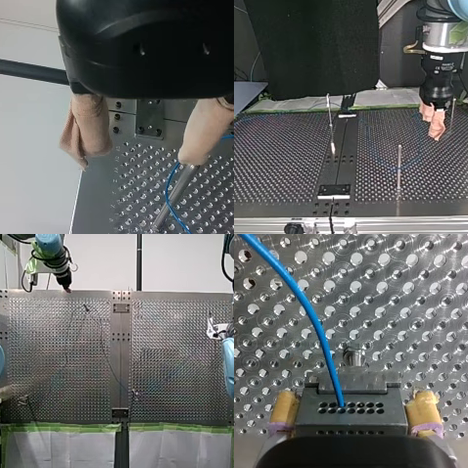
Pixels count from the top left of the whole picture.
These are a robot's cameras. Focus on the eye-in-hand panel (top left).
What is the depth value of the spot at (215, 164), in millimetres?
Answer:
481 millimetres.
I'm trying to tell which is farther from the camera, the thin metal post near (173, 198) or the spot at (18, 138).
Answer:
The spot at (18, 138).
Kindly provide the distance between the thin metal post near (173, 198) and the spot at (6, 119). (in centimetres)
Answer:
117.6 centimetres.
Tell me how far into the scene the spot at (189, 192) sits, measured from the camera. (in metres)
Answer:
0.440 metres.
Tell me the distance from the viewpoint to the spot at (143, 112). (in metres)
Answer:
0.530 metres.
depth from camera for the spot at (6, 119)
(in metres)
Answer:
1.362 metres.
